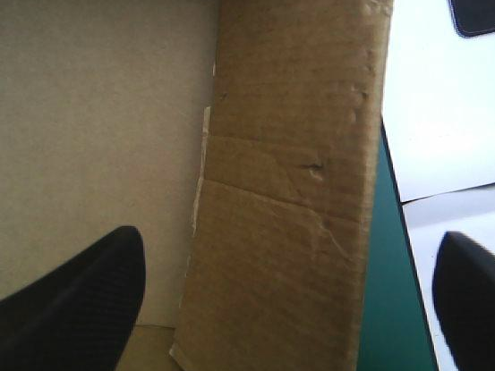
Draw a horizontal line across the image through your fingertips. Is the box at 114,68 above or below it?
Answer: above
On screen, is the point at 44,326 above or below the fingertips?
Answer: below
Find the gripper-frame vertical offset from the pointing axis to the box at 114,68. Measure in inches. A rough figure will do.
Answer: 1 up
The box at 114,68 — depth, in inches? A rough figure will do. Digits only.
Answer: 9
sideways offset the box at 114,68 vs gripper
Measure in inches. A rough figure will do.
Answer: 4 to the left
